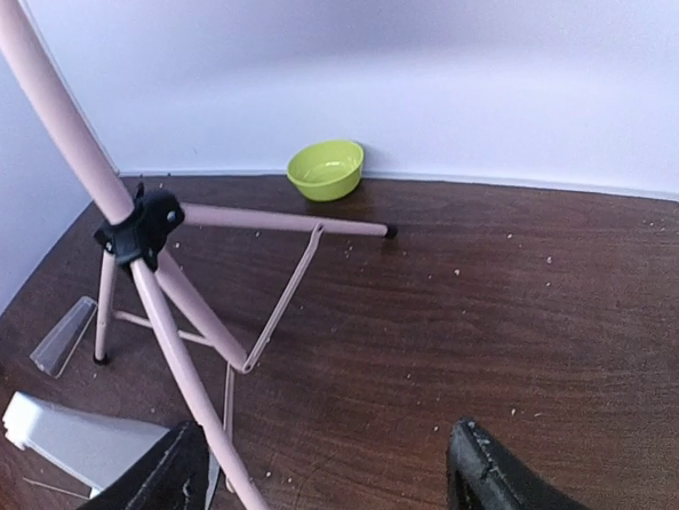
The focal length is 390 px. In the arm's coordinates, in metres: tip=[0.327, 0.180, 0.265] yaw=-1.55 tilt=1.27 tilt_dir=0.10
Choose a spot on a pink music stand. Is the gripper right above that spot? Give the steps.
Pink music stand: pixel (182, 297)
Where the gripper would land: below the picture
Offset right in the picture ≈ -0.123 m
Offset up in the picture ≈ 0.134 m
Picture right, in the arm's axes = (cos(yaw), sin(yaw)) = (cos(-1.55), sin(-1.55)) = (0.021, -1.000)
Picture up, in the arm's axes = (-sin(yaw), cos(yaw)) = (1.000, 0.021)
Move = offset right * picture right + offset up * picture up = -0.123 * (0.021, -1.000) + 0.134 * (1.000, 0.021) = (0.131, 0.126) m
Goal = tip + move = (0.327, 0.180) + (0.131, 0.126) = (0.458, 0.306) m
Distance to move = sqrt(0.131^2 + 0.126^2) = 0.182 m
Lined up (within 0.02 m)? 0.182 >= 0.02, so no
